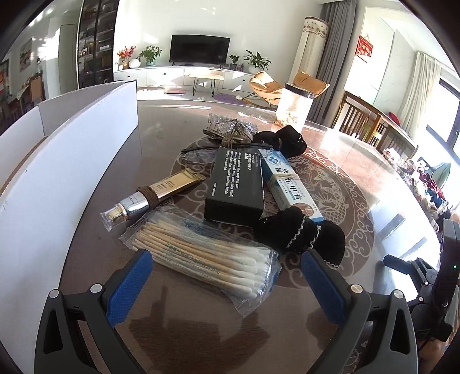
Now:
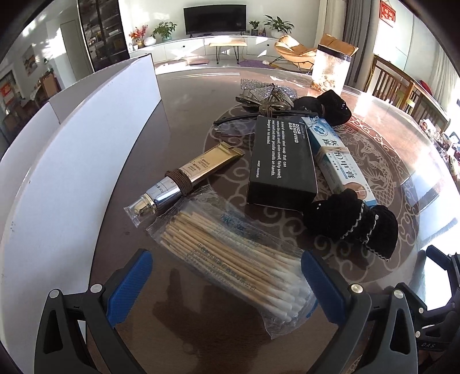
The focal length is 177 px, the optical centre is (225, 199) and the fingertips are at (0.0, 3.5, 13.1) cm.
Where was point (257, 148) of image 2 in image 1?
[214, 173]
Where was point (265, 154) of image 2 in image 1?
[221, 177]
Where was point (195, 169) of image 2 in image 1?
[162, 187]
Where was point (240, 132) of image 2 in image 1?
[203, 160]
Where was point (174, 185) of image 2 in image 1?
[144, 199]
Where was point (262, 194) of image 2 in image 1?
[217, 211]
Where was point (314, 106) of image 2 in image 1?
[271, 140]
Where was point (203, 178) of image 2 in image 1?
[168, 196]
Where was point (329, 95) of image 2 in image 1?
[287, 130]
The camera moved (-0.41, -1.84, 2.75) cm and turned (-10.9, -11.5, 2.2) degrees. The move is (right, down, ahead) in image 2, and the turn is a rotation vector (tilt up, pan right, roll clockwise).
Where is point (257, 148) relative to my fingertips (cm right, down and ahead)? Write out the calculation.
In image 1: (214, 173)
Lens distortion: too large to triangulate
Depth ≈ 15.6 cm
Right of the camera = (x - centre x) · depth / focal length = (257 - 225) · 15.6 / 177 = 2.8 cm
Down from the camera = (y - centre y) · depth / focal length = (148 - 199) · 15.6 / 177 = -4.5 cm
From the fingertips = (right, down, depth) - fingertips = (2.8, -4.5, 15.6) - (0.0, 3.5, 13.1) = (2.8, -8.0, 2.5) cm
Between the fingers? no
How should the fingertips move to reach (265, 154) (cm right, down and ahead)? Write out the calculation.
In image 1: (221, 177)
Lens distortion: too large to triangulate
Depth ≈ 15.2 cm
Right of the camera ≈ 3.6 cm
Down from the camera ≈ -4.1 cm
From the fingertips = (right, down, depth) - fingertips = (3.6, -4.1, 15.2) - (0.0, 3.5, 13.1) = (3.6, -7.6, 2.1) cm
Between the fingers? no
